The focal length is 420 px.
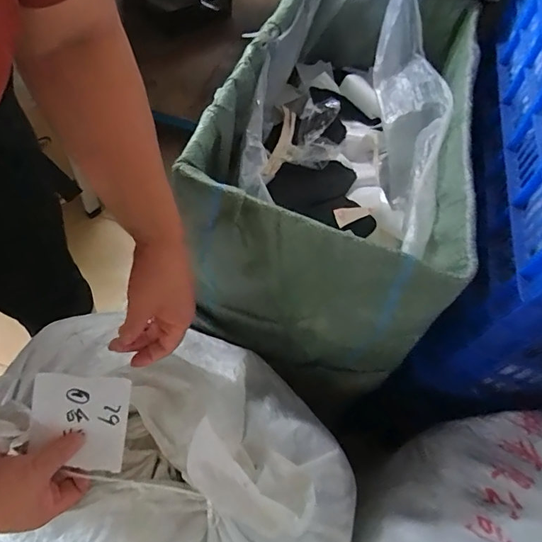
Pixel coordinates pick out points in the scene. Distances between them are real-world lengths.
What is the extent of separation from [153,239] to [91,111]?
0.125 m

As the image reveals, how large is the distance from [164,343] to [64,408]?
112mm

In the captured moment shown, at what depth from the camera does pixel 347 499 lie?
540 millimetres

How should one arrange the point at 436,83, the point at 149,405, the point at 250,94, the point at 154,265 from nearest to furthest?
the point at 154,265 → the point at 149,405 → the point at 250,94 → the point at 436,83

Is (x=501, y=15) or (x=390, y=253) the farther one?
(x=501, y=15)

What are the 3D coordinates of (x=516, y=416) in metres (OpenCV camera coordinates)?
(0.318, 0.189, 0.601)

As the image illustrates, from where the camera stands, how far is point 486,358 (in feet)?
2.089

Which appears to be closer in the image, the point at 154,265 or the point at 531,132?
the point at 154,265

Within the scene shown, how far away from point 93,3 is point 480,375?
0.675m

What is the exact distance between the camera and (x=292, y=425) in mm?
542

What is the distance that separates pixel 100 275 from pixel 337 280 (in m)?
0.946

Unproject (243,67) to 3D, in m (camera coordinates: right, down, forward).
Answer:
(-0.042, -0.300, 0.612)

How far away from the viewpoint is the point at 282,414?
1.816 ft

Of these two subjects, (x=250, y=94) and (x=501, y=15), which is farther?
(x=501, y=15)

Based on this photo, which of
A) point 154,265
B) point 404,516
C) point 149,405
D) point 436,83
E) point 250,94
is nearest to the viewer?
point 154,265

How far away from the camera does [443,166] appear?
0.624 meters

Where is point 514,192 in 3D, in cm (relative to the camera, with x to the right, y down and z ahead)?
(32.6, -10.8, 60.8)

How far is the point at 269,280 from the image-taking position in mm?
537

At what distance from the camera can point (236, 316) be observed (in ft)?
2.104

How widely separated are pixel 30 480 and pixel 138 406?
116 mm

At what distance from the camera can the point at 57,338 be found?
51.2 cm

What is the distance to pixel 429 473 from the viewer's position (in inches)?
23.54

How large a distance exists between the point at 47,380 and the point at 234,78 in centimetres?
46.3
